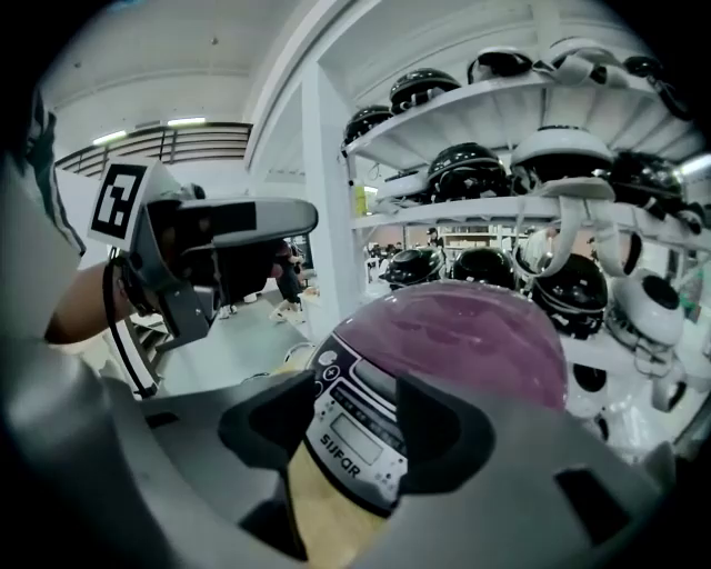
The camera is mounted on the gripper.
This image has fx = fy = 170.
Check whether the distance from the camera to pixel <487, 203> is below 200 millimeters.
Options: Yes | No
No
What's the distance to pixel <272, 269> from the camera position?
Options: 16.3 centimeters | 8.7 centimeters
16.3 centimeters
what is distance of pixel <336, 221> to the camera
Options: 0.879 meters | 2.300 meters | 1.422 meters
0.879 meters
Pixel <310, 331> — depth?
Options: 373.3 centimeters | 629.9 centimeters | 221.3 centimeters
221.3 centimeters
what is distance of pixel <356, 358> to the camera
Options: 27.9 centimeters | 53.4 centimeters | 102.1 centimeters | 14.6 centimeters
14.6 centimeters
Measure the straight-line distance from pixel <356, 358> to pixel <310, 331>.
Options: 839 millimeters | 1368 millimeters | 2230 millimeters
2230 millimeters
